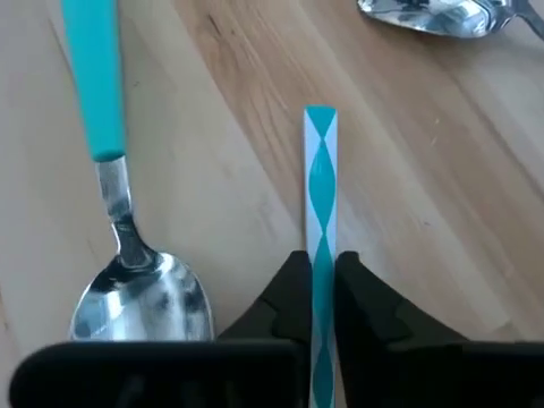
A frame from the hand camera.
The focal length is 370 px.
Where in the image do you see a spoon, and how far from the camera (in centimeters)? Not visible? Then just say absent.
(321, 183), 11.0 cm
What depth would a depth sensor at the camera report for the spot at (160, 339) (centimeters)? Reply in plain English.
Approximately 9.7 cm.
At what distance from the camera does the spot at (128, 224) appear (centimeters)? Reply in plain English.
Close to 10.9 cm.
